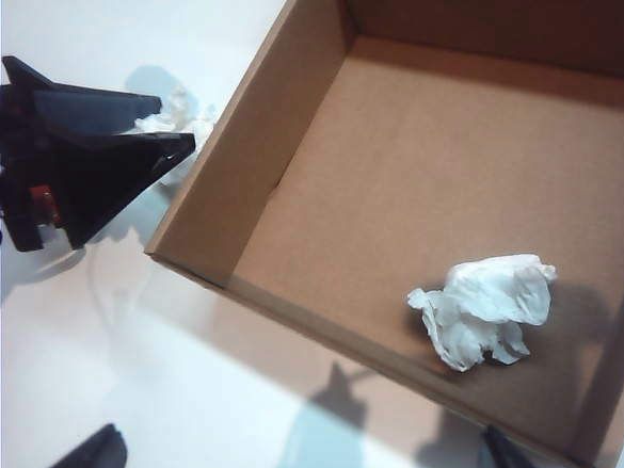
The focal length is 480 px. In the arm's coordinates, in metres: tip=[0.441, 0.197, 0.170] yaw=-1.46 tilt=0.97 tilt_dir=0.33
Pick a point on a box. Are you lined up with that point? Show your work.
Box: at (229, 160)
Spot straight below the gripper: (421, 449)
Error right in the image ≈ -0.086 m
Error up in the image ≈ 0.134 m
Image right, in the arm's axes = (cos(yaw), sin(yaw)) = (cos(-1.46), sin(-1.46)) = (0.111, -0.994)
Image up, in the arm's axes = (-sin(yaw), cos(yaw)) = (0.994, 0.111)
Move = error right × image right + error up × image up = -0.086 × (0.111, -0.994) + 0.134 × (0.994, 0.111) = (0.124, 0.100) m
Goal = tip + move = (0.441, 0.197) + (0.124, 0.100) = (0.565, 0.297) m
Length of the move = √(0.124² + 0.100²) = 0.159 m
Lined up (within 0.02 m)? 0.159 ≥ 0.02, so no
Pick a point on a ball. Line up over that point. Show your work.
Ball: at (176, 125)
Spot straight below the gripper: (421, 449)
Error right in the image ≈ -0.149 m
Error up in the image ≈ 0.191 m
Image right, in the arm's axes = (cos(yaw), sin(yaw)) = (cos(-1.46), sin(-1.46)) = (0.111, -0.994)
Image up, in the arm's axes = (-sin(yaw), cos(yaw)) = (0.994, 0.111)
Move = error right × image right + error up × image up = -0.149 × (0.111, -0.994) + 0.191 × (0.994, 0.111) = (0.173, 0.169) m
Goal = tip + move = (0.441, 0.197) + (0.173, 0.169) = (0.614, 0.366) m
Length of the move = √(0.173² + 0.169²) = 0.242 m
Lined up to begin with (within 0.02 m)? 0.242 ≥ 0.02, so no
